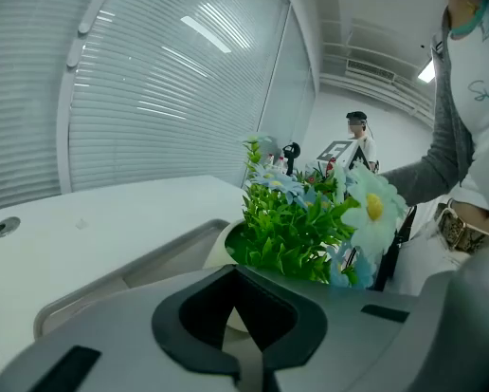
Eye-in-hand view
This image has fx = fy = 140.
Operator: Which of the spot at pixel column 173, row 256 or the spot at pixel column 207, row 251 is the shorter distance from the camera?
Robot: The spot at pixel column 173, row 256.
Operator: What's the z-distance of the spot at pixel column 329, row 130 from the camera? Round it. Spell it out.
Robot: Nine feet.
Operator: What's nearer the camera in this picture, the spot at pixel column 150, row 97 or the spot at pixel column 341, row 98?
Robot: The spot at pixel column 150, row 97.
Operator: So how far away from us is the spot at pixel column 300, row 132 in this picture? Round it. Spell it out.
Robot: Eight feet.
